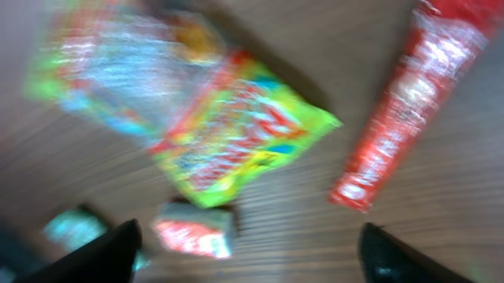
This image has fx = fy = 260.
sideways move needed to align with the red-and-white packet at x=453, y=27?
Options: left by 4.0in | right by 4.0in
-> right by 4.0in
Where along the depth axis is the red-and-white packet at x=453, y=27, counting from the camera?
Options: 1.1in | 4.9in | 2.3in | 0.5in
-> 4.9in
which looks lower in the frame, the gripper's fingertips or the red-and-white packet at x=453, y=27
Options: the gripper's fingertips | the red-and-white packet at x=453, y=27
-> the gripper's fingertips
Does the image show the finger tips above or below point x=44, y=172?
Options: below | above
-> below
